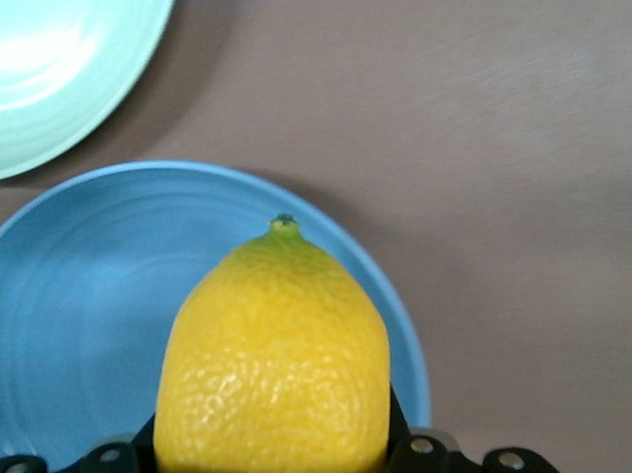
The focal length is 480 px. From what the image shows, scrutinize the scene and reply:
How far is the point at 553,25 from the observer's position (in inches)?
7.14

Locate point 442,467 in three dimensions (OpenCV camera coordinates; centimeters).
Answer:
(2.8, 5.1, 10.6)

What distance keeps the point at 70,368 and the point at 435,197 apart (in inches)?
7.01

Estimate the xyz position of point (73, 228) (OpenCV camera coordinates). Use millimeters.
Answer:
(-101, -3, 197)

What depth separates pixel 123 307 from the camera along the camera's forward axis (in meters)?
0.208

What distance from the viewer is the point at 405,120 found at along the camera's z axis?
0.631ft

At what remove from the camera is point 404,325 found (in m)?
0.192

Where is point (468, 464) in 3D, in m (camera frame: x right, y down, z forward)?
(0.037, 0.055, 0.115)

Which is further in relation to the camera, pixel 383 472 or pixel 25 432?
pixel 25 432

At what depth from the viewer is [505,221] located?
19.6 centimetres

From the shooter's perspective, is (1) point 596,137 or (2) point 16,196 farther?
(2) point 16,196

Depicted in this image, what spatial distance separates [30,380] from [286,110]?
6.50 inches

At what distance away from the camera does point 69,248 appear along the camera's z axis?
0.202m

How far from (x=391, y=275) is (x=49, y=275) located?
0.147m

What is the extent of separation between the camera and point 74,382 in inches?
8.50

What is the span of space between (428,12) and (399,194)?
72 mm

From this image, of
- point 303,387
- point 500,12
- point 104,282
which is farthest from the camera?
point 104,282

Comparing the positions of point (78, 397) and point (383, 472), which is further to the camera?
point (78, 397)

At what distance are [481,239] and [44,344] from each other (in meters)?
0.196

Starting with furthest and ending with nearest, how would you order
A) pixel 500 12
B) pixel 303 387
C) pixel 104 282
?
1. pixel 104 282
2. pixel 500 12
3. pixel 303 387

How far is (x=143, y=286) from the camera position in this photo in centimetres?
20.5

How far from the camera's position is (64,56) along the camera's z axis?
196mm

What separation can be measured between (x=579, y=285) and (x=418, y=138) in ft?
0.297
